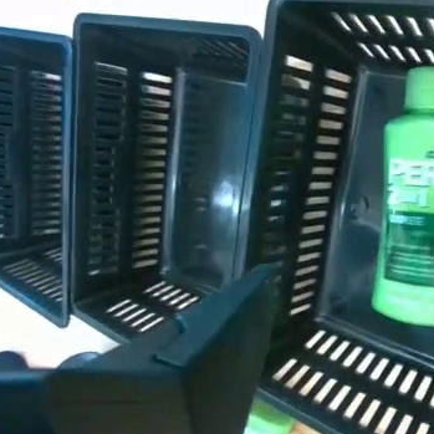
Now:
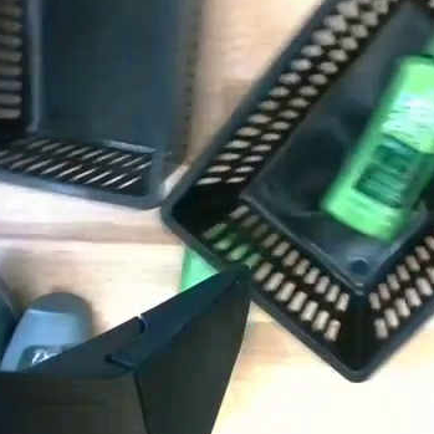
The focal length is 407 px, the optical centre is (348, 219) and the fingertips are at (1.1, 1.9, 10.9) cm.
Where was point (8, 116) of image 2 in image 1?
[147, 263]
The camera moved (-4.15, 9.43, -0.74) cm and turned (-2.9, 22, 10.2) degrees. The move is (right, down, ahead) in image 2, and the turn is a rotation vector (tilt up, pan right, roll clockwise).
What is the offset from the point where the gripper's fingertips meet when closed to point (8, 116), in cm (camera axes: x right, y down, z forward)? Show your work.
Match in image 1: (147, 263)
Lens distortion: small
With the camera's turn undone = (147, 263) rotated by (2.9, -22, -10.2) degrees = (-89, 317)
Parallax in y = 317 - 116 = 201 px
Pixels from centre = 317 - 219 = 98 px
Depth = (focal length * move down - pixels from centre * move ahead) / parallax = (407 * 9.43 - 98 * (-0.74)) / 201 = (3838.01 - (-72.52)) / 201 = 3910.53 / 201 = 19.5 cm
Right of the camera ≈ -16.6 cm
Down from the camera ≈ -5.0 cm
Offset = (right, down, depth) - fingertips = (-16.6, -5.0, 19.5) - (1.1, 1.9, 10.9) = (-17.7, -6.9, 8.6) cm
Would the fingertips close on that exact spot? no
